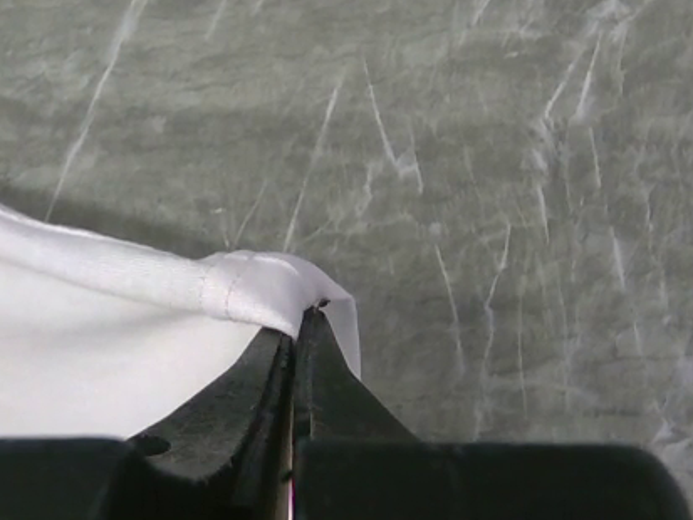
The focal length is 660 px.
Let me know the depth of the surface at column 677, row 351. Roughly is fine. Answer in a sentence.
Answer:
The surface at column 677, row 351 sits about 279 mm away.
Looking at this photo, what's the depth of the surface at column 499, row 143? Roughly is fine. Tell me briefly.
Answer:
293 mm from the camera.
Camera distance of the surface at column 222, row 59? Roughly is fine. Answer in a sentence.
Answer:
Its depth is about 310 mm.
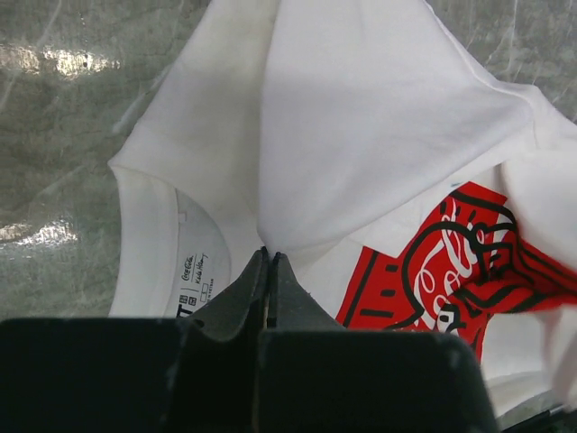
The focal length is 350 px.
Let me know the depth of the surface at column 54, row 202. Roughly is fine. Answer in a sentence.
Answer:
The surface at column 54, row 202 sits about 173 mm away.
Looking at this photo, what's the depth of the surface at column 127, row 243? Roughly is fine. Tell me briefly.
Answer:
192 mm from the camera.
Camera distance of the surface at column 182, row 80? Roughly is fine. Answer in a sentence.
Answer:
Its depth is about 179 mm.
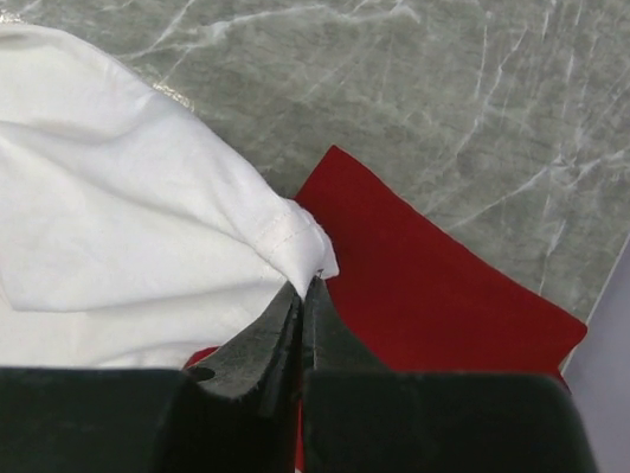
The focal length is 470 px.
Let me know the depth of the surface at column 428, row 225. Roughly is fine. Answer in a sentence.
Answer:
The surface at column 428, row 225 sits about 346 mm away.
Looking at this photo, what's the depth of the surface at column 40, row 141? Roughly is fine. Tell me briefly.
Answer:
234 mm from the camera.
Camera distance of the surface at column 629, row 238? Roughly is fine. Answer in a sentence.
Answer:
Its depth is about 382 mm.
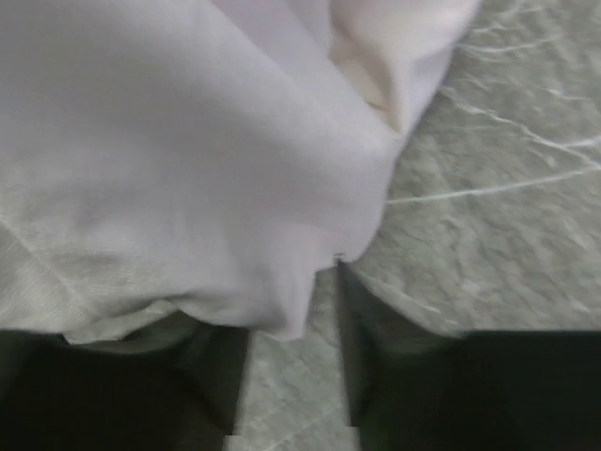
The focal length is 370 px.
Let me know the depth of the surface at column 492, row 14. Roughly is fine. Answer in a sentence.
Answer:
The surface at column 492, row 14 sits about 263 mm away.
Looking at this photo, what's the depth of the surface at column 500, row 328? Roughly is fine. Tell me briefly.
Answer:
267 mm from the camera.
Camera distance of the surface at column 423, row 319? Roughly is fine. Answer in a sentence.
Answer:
Its depth is about 270 mm.
